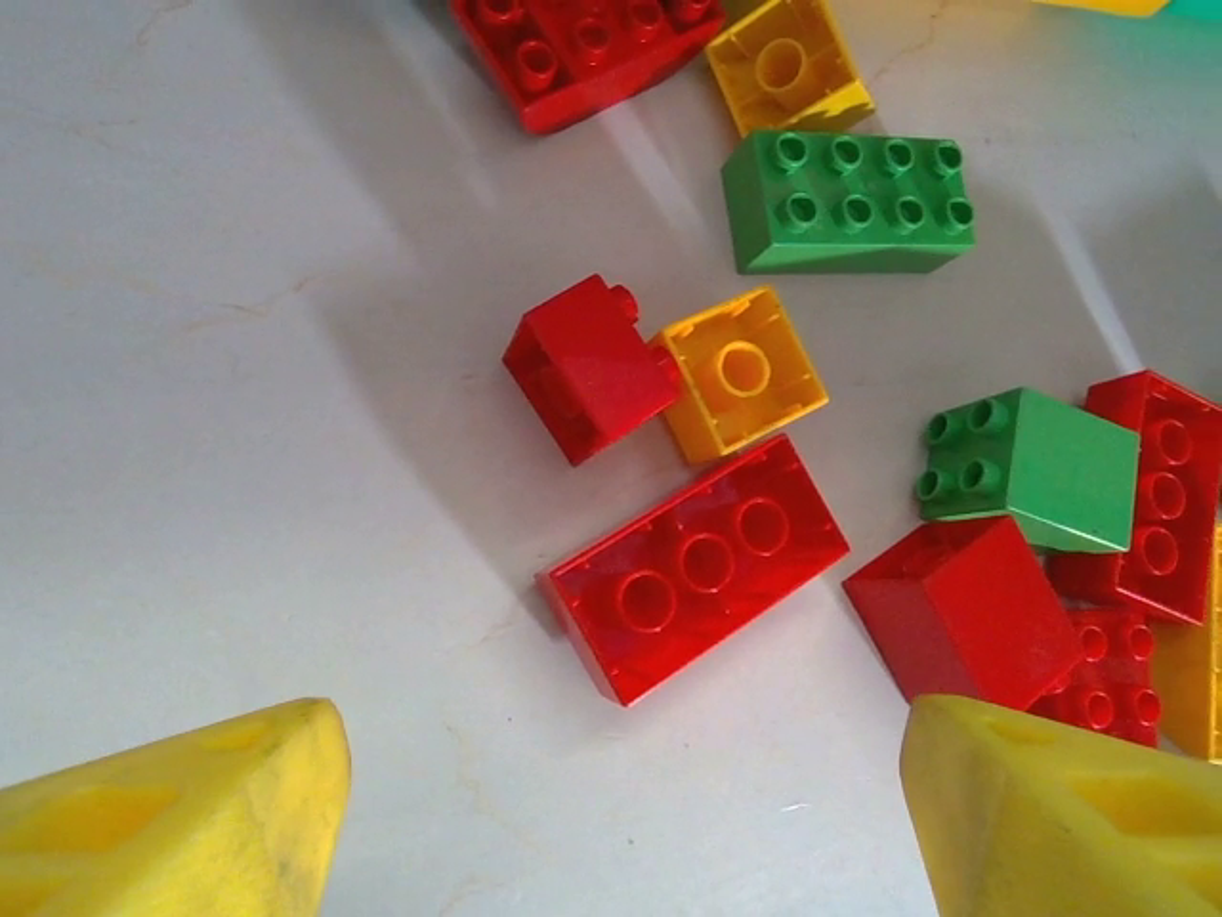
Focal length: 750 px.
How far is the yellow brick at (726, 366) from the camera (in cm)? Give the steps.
True size ~ 3.1 cm
Edges: (701, 315), (761, 436)
Apparent size = sqrt((761 - 701)**2 + (436 - 315)**2) = 135 px
Distance = focal length * true size / apparent size = 750 * 3.1 / 135 = 17.2 cm
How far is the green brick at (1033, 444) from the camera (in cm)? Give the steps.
True size ~ 3.3 cm
Edges: (1021, 526), (1041, 394)
Apparent size = sqrt((1041 - 1021)**2 + (526 - 394)**2) = 134 px
Distance = focal length * true size / apparent size = 750 * 3.3 / 134 = 18.5 cm
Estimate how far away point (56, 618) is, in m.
0.14
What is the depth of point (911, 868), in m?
0.19
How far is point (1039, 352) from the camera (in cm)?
22.7
